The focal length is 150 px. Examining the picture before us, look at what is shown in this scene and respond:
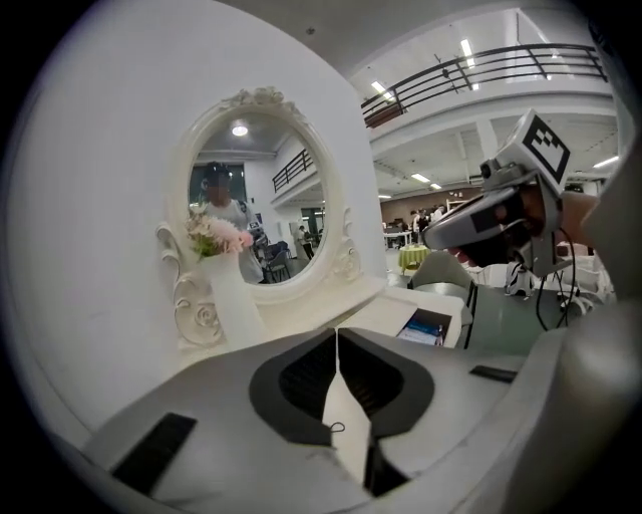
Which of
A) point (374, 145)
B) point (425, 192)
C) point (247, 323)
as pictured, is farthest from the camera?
point (425, 192)

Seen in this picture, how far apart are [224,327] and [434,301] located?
0.693 m

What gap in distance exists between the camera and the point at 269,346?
7.8 centimetres

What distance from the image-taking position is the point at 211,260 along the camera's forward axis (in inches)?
9.52

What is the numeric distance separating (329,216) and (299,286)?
11.09 inches

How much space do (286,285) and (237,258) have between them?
0.196 meters

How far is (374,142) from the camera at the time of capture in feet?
7.340

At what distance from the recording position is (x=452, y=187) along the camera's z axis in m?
3.659

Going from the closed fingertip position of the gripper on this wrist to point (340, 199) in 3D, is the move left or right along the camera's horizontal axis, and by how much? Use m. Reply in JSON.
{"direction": "right", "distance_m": 0.038}

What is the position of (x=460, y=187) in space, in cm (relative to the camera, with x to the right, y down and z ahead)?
(403.2, -201.8, 351.3)

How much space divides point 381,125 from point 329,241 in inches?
105.33

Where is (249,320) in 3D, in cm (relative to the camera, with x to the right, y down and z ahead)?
(-17.3, 14.8, 29.3)

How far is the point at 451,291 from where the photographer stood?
3.092 feet

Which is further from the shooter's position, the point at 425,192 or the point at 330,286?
the point at 425,192

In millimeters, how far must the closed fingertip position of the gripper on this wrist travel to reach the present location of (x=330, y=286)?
455

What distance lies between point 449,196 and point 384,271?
4.769 meters

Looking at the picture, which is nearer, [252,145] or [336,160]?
[252,145]

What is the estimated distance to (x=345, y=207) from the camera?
575 millimetres

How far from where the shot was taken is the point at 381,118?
2123mm

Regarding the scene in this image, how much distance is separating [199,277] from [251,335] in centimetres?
18.1

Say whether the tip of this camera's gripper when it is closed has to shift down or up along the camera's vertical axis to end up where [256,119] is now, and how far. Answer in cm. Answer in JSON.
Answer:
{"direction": "up", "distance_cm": 47.0}

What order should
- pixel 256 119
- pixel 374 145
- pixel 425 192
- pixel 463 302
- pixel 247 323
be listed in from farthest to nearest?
pixel 425 192 > pixel 374 145 > pixel 463 302 > pixel 256 119 > pixel 247 323

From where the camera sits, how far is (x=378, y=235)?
80.6cm

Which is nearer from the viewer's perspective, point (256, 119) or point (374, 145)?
point (256, 119)

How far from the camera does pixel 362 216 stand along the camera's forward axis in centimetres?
68.6

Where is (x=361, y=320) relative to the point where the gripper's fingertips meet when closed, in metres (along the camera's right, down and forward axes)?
(0.085, 0.137, 0.290)

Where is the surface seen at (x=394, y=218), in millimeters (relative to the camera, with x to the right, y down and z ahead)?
(2035, -1078, 4377)
